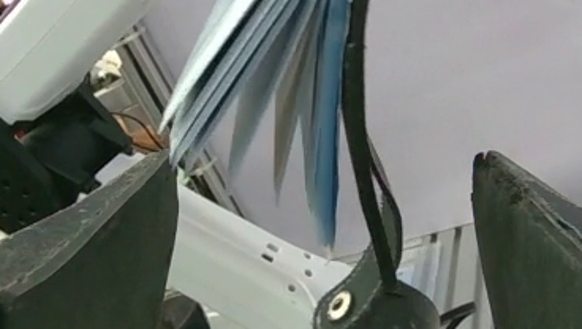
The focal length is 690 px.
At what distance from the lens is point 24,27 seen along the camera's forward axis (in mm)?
408

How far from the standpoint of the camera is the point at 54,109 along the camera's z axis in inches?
18.24

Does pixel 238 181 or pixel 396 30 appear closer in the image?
pixel 396 30

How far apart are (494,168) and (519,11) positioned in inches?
22.25

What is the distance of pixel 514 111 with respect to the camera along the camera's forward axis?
2.291 ft

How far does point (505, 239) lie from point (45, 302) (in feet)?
0.25

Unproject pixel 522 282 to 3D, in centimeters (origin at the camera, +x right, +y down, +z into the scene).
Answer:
(3.8, 1.9, 11.2)

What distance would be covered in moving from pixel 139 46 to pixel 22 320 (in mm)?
725

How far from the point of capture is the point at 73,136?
0.47 meters

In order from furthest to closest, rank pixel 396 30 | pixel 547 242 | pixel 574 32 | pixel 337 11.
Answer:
pixel 396 30
pixel 574 32
pixel 337 11
pixel 547 242

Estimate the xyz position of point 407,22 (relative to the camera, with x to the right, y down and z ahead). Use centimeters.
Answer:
(12.0, -14.5, 68.5)

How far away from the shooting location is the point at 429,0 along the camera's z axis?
667mm

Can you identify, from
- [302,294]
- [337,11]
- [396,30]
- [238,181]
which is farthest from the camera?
[238,181]

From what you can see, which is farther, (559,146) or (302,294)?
(559,146)

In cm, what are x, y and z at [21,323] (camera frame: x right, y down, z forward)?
(-2.9, 1.7, 7.8)

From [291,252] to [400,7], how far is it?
31.8cm

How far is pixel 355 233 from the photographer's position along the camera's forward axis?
81.8 cm

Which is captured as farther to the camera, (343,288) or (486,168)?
(343,288)

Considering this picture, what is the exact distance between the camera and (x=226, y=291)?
0.46 meters

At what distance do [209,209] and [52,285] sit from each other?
385 millimetres

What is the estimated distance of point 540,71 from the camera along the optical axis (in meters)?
0.67

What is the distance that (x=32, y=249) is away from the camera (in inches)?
3.77
